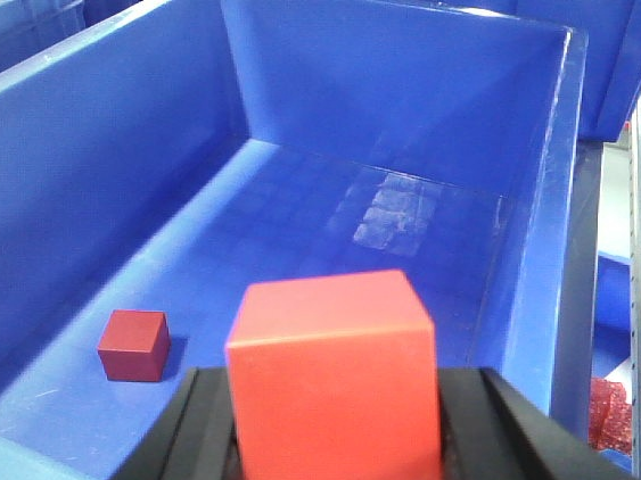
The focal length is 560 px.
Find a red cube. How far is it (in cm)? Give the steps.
Location: (134, 344)
Endpoints: (132, 380), (136, 310)
Size in the image = sqrt((136 - 132)**2 + (380 - 310)**2) = 70 px
Actual size ~ 4.7 cm
Depth = focal length * actual size / size in the image = 560 * 4.7 / 70 = 37.6 cm
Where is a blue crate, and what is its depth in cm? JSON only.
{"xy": [226, 145], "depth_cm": 60.9}
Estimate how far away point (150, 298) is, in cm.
44.5
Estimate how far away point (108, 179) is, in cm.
45.2
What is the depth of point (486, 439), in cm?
8.9
